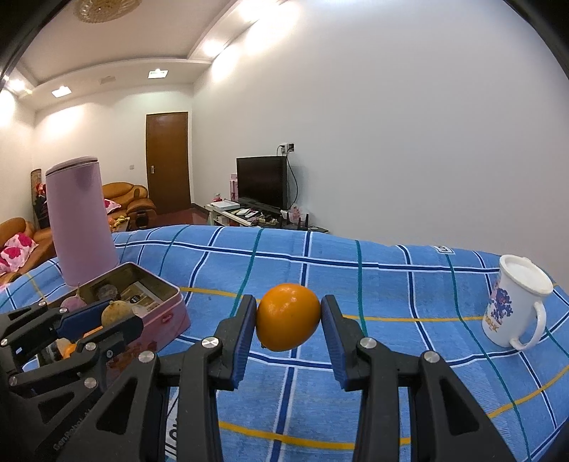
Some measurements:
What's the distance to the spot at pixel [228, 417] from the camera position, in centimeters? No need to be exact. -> about 13 cm
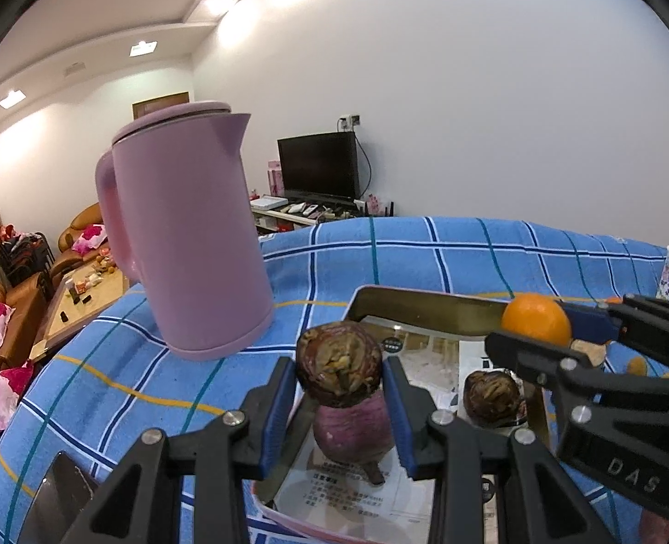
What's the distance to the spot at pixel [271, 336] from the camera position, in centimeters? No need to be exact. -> about 27 cm
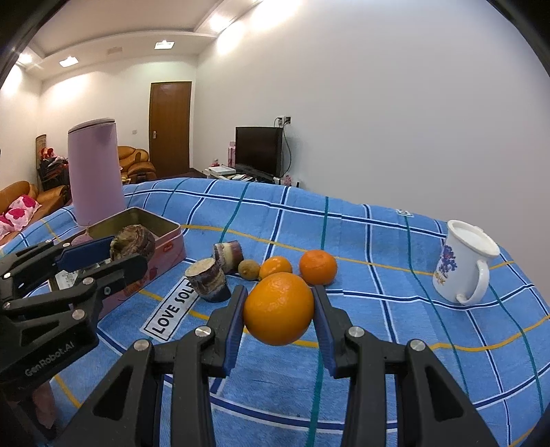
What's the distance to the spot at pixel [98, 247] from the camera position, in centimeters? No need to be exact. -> about 12 cm
